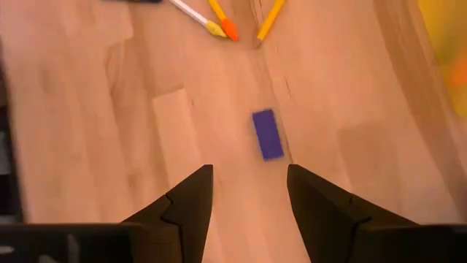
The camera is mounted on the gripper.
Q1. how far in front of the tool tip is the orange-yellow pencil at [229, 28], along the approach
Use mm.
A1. 169 millimeters.

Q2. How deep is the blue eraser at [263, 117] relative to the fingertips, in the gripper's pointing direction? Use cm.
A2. 13.1 centimeters.

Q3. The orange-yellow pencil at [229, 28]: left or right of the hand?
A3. Left.

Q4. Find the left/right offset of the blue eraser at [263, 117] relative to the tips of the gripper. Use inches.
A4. Right by 0.8 inches.

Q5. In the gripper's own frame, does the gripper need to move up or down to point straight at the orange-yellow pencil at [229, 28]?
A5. Up.

